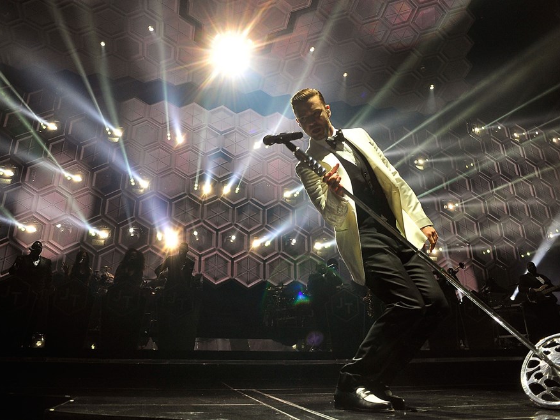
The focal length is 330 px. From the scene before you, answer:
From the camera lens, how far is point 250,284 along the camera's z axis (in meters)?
6.66

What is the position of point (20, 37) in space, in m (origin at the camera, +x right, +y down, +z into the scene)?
(-4.82, -3.21, 6.06)

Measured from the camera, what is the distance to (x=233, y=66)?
274 inches

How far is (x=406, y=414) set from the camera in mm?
1211

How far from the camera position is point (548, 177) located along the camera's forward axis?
29.3 feet

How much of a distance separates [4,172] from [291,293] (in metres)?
5.81

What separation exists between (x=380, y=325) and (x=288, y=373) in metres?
1.48

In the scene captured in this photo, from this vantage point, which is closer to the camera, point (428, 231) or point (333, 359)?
point (428, 231)

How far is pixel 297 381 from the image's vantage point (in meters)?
2.50

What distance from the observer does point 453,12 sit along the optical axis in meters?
5.83

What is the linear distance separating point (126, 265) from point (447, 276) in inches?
148

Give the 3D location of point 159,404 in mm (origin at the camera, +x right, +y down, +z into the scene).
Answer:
(-510, 821, 1393)

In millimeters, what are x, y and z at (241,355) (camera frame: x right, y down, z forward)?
(-342, 1271, 2895)

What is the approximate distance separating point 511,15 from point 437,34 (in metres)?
1.14

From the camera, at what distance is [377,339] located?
1.38 meters

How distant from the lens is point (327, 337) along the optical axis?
415 centimetres

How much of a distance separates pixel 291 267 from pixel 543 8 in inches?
239

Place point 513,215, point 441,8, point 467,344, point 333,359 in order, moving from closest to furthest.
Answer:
point 333,359 → point 467,344 → point 441,8 → point 513,215

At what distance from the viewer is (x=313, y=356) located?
298 centimetres

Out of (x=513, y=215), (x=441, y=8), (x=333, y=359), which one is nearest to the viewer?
(x=333, y=359)

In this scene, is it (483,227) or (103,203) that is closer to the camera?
(103,203)

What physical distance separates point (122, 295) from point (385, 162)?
252 centimetres

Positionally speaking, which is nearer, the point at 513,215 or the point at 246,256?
the point at 246,256
